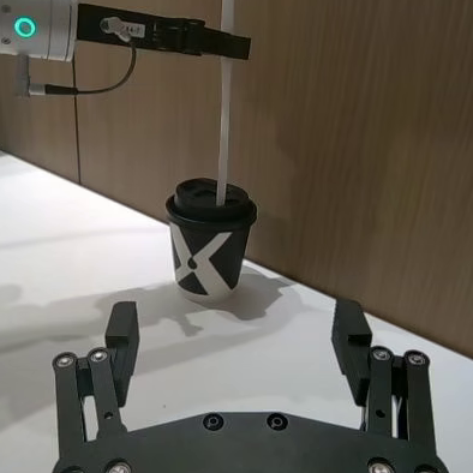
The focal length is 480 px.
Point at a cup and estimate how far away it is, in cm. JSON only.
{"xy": [210, 232], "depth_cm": 43.3}
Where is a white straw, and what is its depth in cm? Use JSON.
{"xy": [223, 169], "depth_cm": 44.0}
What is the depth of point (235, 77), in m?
0.508
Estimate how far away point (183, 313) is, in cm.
46.0
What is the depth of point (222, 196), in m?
0.446
